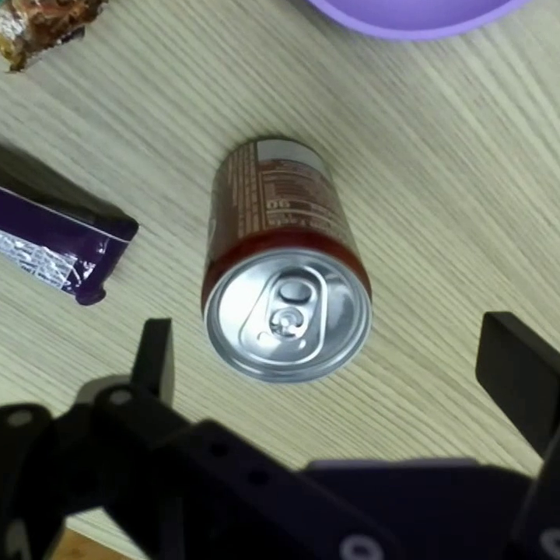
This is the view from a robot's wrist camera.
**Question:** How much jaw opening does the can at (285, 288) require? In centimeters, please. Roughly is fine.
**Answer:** 5 centimeters

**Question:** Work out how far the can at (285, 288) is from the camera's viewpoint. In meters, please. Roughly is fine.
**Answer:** 0.18 meters

